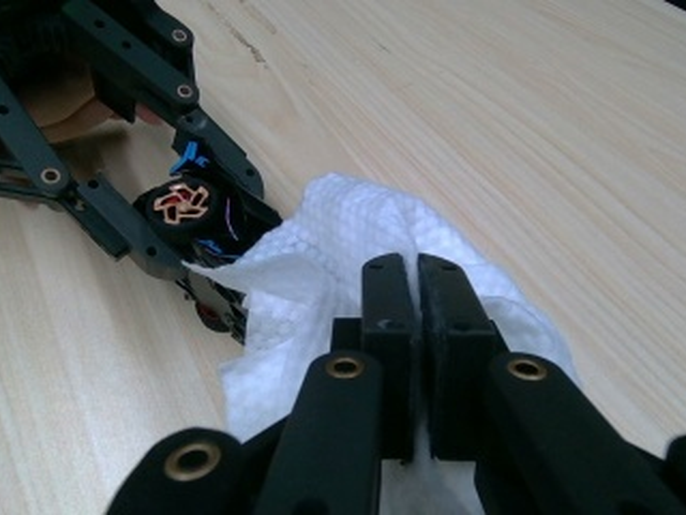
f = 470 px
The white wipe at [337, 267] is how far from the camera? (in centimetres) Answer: 10.5 cm
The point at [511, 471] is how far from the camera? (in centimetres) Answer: 6.0 cm
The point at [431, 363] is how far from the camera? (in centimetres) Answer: 7.7 cm
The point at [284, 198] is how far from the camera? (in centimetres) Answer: 23.3 cm
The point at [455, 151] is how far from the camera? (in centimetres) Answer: 25.8 cm
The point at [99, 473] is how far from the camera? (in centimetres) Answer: 15.7 cm
